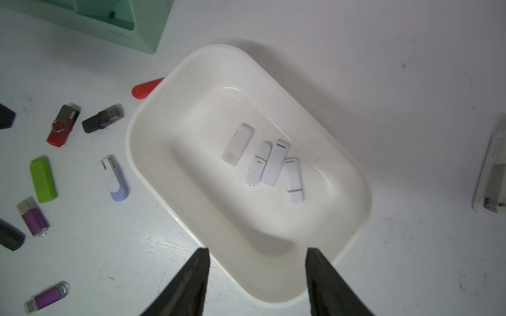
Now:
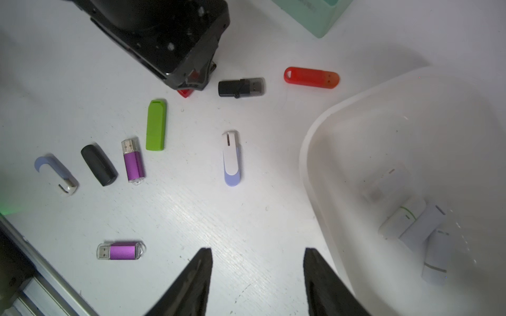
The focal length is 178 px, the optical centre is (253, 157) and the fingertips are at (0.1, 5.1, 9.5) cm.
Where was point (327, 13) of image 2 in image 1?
[138, 36]
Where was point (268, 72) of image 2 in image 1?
[122, 97]
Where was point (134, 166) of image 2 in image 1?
[34, 221]
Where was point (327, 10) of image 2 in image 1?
[135, 34]
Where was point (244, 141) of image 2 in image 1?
[121, 160]
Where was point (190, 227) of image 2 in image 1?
[101, 250]
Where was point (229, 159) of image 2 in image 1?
[111, 179]
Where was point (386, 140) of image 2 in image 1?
[227, 110]
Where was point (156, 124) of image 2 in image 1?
[41, 179]
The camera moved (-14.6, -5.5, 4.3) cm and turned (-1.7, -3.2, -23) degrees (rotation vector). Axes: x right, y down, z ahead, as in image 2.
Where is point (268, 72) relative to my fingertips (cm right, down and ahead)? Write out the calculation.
In image 1: (122, 97)
Lens distortion: small
Corrected for the turn = (122, 97) rotated by (1.7, 3.2, 23) degrees = (168, 50)
Disparity in x = 168 - 268 = -100 px
Pixels from centre = 168 - 253 = -85 px
Depth = (focal length * move right - pixels from centre * move ahead) / disparity = (178 * (-14.6) - (-85) * 4.3) / (-100) = (-2598.8 - (-365.5)) / (-100) = -2233.3 / (-100) = 22.3 cm
Right of the camera ≈ 1.9 cm
Down from the camera ≈ -9.9 cm
Offset = (right, down, depth) - fingertips = (1.9, -9.9, 22.3) - (0.1, 5.1, 9.5) = (1.8, -15.0, 12.8) cm
Between the fingers? no
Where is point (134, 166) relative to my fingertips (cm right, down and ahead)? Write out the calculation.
In image 1: (34, 221)
Lens distortion: small
Corrected for the turn = (34, 221) rotated by (1.7, 3.2, 23) degrees = (52, 129)
Disparity in x = 52 - 134 = -82 px
Pixels from centre = 52 - 253 = -201 px
Depth = (focal length * move right - pixels from centre * move ahead) / disparity = (178 * (-14.6) - (-201) * 4.3) / (-82) = (-2598.8 - (-864.3)) / (-82) = -1734.5 / (-82) = 21.2 cm
Right of the camera = (x - centre x) * depth / focal length = (134 - 253) * 21.2 / 178 = -14.2 cm
Down from the camera = (y - centre y) * depth / focal length = (166 - 157) * 21.2 / 178 = 1.1 cm
Offset = (right, down, depth) - fingertips = (-14.2, 1.1, 21.2) - (0.1, 5.1, 9.5) = (-14.3, -4.0, 11.7) cm
Between the fingers? no
